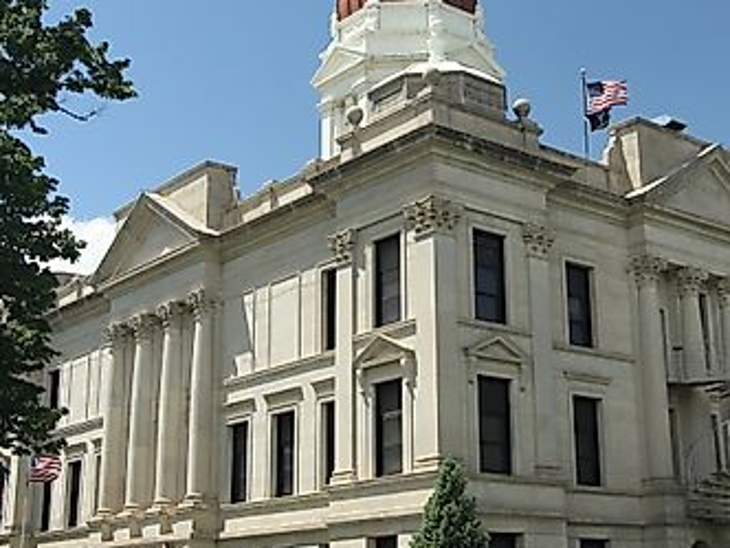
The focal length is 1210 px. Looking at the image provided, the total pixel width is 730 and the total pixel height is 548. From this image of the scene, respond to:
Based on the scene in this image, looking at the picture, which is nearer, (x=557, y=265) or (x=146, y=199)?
(x=557, y=265)

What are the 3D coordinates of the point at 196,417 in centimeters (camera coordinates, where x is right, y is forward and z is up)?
(-586, 4328, -500)

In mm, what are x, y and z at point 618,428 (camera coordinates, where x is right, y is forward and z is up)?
(7923, 37576, -4773)

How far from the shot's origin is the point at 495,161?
1411 inches

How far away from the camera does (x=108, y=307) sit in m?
50.7

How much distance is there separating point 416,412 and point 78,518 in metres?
22.9

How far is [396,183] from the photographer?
36.0 m

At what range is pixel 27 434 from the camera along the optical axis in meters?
25.2

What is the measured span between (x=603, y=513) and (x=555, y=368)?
4556mm

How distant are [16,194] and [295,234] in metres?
18.3

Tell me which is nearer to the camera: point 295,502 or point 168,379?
point 295,502

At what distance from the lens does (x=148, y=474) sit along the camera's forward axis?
150 feet

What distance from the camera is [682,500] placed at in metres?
37.1

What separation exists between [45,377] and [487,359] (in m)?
27.7

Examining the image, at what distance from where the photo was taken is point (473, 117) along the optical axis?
3607cm

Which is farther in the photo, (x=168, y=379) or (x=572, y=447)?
(x=168, y=379)

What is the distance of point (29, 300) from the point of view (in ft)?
79.5

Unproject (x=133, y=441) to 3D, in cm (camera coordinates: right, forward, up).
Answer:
(-856, 4591, -618)

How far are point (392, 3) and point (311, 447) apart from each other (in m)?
22.0

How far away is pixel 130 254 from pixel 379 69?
12.7 metres

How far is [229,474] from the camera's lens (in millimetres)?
42436
